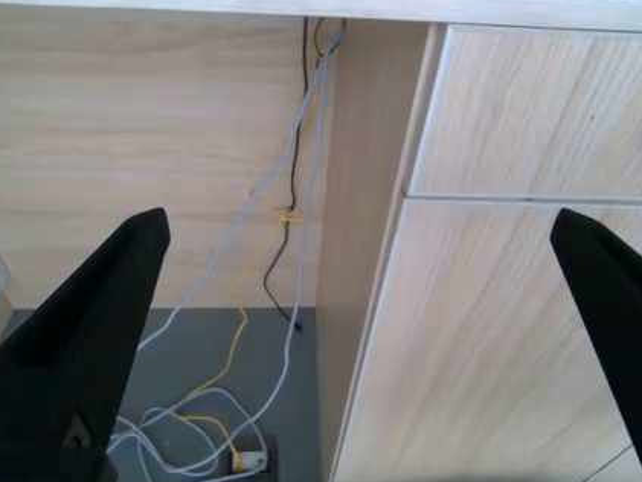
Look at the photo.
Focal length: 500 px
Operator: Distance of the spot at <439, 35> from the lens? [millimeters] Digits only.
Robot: 274
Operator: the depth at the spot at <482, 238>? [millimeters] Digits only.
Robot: 388
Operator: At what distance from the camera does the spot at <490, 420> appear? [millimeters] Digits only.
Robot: 618
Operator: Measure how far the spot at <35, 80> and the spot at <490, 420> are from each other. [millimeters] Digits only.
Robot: 829
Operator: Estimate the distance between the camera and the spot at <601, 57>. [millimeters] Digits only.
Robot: 286
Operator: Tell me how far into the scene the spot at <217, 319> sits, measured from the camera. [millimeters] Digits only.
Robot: 1204
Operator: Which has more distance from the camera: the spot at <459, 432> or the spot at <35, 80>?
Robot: spot at <35, 80>
